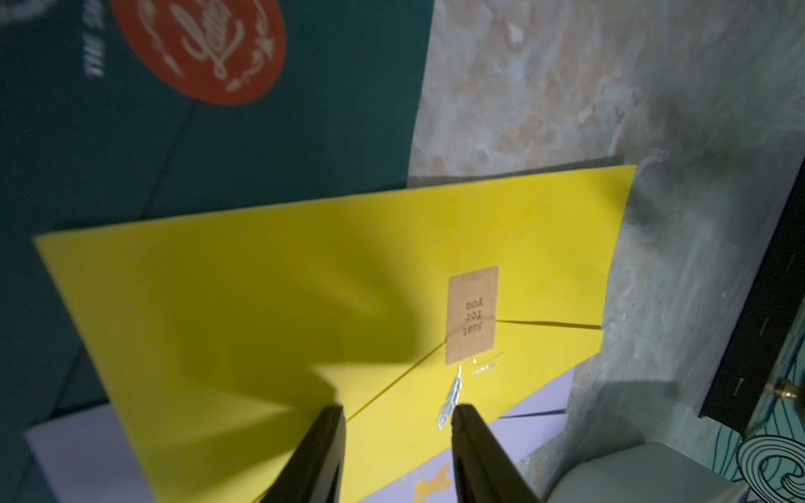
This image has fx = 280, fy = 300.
### Determine the lateral and vertical displacement of the end effector required to align it with the yellow envelope near [247, 317] in the tool frame. Use centimeters. Reply in plain English.
Jog 4.3 cm to the left and 3.6 cm up.

